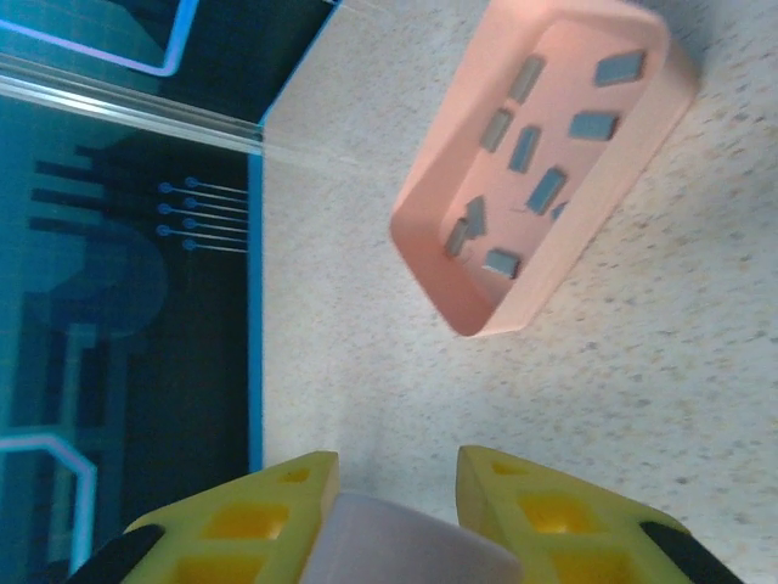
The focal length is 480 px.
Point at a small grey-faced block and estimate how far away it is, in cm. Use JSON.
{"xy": [495, 130], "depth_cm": 32.1}
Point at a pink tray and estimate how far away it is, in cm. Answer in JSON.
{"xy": [585, 41], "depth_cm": 27.0}
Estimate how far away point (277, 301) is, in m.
0.660
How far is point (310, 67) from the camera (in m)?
0.629
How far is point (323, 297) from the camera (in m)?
0.537
